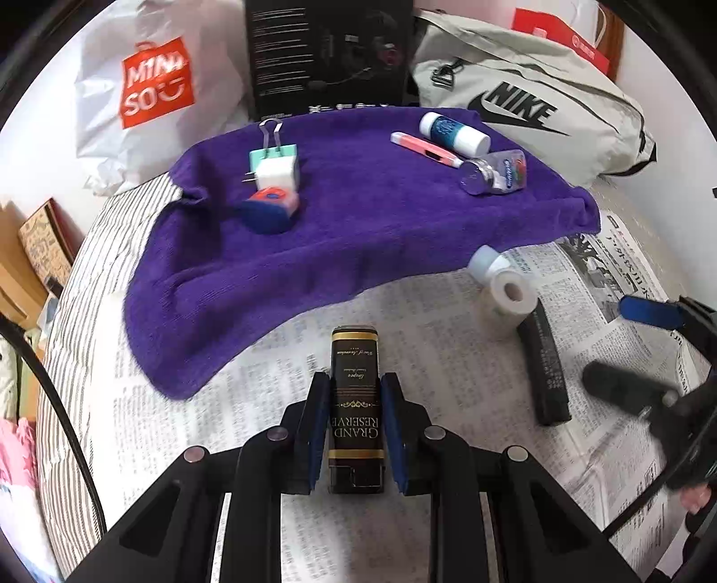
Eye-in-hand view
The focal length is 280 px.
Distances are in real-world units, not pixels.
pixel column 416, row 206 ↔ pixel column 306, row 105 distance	9.4 in.
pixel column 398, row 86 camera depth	11.1 in.
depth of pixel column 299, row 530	3.4 in.
